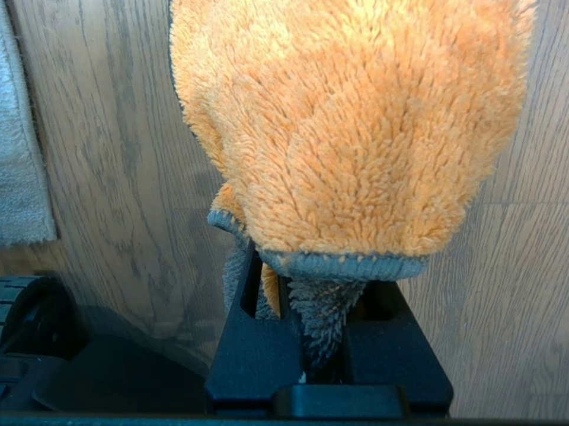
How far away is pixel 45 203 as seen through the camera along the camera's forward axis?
18.00 inches

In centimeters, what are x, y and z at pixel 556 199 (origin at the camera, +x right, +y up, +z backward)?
(33.1, 1.6, -46.7)

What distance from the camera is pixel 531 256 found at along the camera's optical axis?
1.630ft

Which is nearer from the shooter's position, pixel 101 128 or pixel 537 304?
pixel 101 128

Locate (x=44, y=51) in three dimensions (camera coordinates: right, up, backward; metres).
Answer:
(-0.261, 0.176, -0.404)

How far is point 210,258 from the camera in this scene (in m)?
0.496

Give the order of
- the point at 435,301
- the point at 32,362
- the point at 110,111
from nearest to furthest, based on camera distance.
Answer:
the point at 32,362 < the point at 110,111 < the point at 435,301

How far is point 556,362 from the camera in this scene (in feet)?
1.836

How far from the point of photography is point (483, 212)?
0.470m

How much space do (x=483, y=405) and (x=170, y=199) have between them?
1.851 ft

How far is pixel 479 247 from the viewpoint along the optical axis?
49.0 cm

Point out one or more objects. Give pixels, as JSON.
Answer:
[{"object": "cloth", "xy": [351, 118]}]

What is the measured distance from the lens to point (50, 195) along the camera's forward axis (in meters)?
0.465

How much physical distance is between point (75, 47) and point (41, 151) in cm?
13.1

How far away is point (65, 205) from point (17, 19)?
210 mm

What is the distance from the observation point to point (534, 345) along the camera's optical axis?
21.69 inches

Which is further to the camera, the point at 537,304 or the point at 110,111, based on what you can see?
the point at 537,304

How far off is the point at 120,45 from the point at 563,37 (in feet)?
1.532
